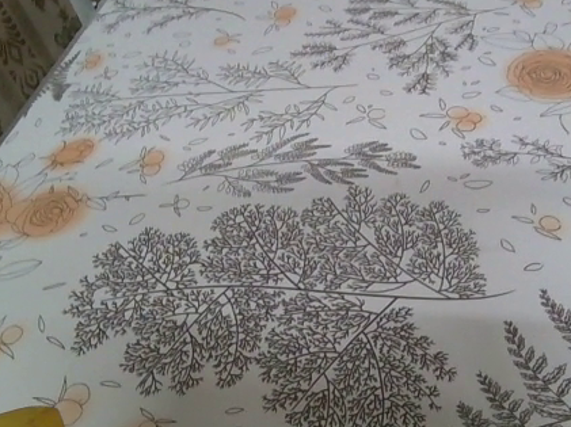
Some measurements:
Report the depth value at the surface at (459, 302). approx. 0.177 meters
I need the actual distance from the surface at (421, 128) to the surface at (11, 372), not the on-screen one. approx. 0.192 meters
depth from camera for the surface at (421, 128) approx. 0.238 meters
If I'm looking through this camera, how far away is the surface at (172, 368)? approx. 0.181 meters
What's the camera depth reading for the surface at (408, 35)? approx. 0.288 meters
